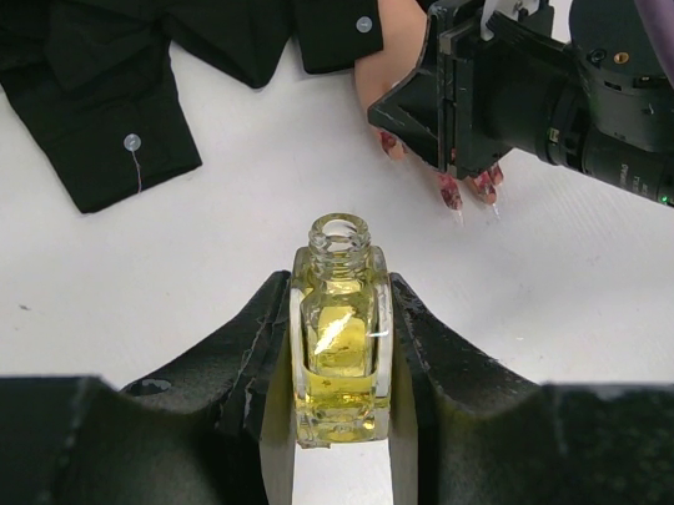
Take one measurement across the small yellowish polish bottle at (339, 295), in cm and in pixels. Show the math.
Real size: about 5.1 cm
Edge pixels: (334, 215), (349, 441)
Size in the image = sqrt((349 - 334)^2 + (441 - 215)^2) = 226 px
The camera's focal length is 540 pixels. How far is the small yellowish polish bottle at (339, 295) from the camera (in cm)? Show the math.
Distance from the camera = focal length * real size / size in the image = 540 * 5.1 / 226 = 12.2 cm
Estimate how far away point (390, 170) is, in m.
0.413
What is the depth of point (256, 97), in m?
0.412
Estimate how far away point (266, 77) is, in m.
0.413
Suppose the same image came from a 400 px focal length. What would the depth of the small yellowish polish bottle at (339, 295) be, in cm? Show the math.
Distance from the camera = focal length * real size / size in the image = 400 * 5.1 / 226 = 9.0 cm
